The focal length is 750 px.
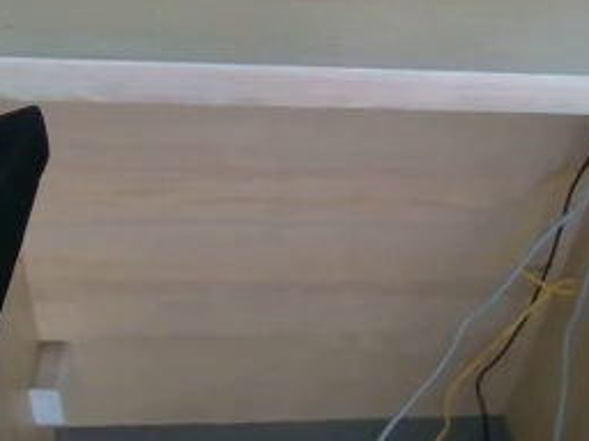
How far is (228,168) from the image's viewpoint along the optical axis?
0.887 meters

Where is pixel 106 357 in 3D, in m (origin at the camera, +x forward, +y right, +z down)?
(1.116, -0.269, 0.199)

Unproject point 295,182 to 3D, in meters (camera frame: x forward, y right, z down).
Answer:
(0.911, 0.004, -0.045)

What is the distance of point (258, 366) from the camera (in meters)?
1.147

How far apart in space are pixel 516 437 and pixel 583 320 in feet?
0.997

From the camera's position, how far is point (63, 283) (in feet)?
3.268

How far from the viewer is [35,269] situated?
0.974m

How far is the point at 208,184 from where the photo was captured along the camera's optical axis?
90.1cm

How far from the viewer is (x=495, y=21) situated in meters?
0.320

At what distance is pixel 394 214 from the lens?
37.73 inches

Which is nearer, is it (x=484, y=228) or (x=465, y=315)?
(x=484, y=228)

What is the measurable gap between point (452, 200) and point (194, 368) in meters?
0.466

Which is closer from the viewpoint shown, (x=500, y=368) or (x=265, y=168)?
(x=265, y=168)

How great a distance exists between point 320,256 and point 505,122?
0.956ft

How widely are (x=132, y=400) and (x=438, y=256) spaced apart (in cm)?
51.7

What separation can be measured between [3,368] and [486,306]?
640 mm

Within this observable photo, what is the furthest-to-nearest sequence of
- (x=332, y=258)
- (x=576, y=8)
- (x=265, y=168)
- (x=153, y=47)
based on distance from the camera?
(x=332, y=258) → (x=265, y=168) → (x=576, y=8) → (x=153, y=47)

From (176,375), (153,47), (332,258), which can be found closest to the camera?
(153,47)

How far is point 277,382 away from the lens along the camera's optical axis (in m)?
1.175

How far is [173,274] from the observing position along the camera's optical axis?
3.286ft

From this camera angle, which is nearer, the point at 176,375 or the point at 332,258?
the point at 332,258

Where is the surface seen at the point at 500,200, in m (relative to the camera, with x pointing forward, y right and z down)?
(0.952, 0.261, -0.024)

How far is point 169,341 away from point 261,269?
0.195 m
